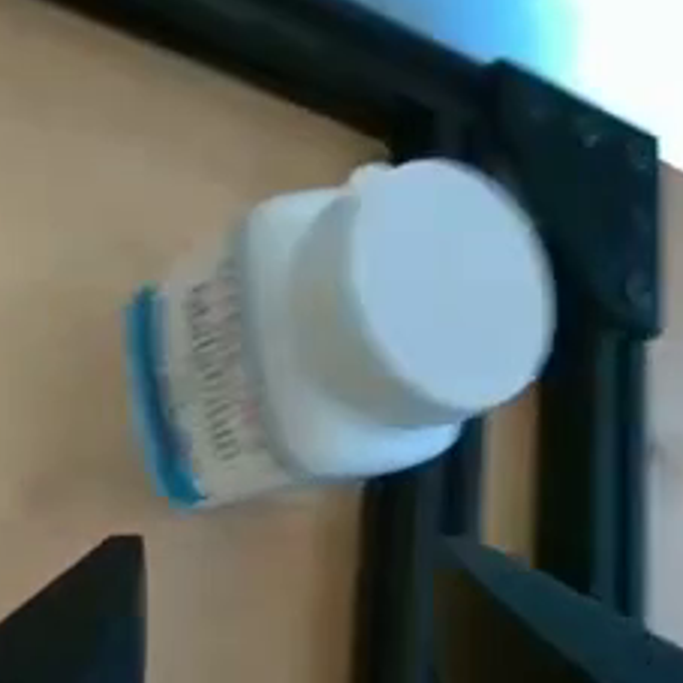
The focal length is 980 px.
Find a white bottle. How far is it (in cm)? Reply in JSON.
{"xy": [350, 326], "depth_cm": 14.3}
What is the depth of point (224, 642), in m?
0.213
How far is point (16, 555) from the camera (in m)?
0.195
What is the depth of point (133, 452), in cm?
21.1
